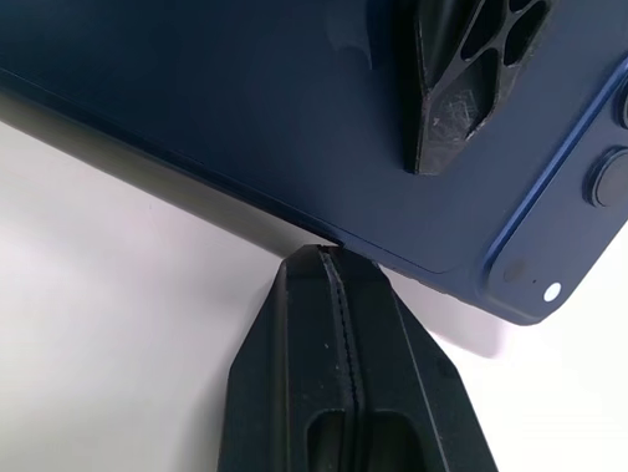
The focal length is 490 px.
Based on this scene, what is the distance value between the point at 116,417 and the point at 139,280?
0.024 metres

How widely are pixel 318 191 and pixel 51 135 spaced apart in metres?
0.048

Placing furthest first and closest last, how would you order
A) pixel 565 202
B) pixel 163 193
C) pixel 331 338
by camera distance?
pixel 565 202 > pixel 163 193 > pixel 331 338

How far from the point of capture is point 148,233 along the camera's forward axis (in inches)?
3.50

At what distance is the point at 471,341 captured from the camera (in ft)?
0.454

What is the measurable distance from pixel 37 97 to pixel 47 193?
0.019 meters

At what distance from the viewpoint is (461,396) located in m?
0.062

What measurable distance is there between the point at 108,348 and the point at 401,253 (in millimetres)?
59

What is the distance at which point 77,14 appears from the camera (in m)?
0.068

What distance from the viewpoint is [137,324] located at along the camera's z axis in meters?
0.086

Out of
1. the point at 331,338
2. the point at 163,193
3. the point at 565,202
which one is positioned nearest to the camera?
the point at 331,338

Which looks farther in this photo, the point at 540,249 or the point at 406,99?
the point at 540,249

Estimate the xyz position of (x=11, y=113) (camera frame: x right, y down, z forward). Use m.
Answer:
(-0.051, -0.021, 0.078)

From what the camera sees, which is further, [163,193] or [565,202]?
[565,202]

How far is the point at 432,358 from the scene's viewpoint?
2.64 inches

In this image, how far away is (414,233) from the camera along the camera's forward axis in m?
0.102

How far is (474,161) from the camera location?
10.4cm

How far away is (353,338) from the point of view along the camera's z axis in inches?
2.59

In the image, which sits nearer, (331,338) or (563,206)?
(331,338)

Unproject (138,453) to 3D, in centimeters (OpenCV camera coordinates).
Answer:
(-3.1, 3.8, 8.4)

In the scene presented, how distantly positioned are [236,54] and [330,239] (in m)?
0.037

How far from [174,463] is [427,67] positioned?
0.266ft

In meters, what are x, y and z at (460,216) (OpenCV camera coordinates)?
(0.031, -0.004, 0.108)
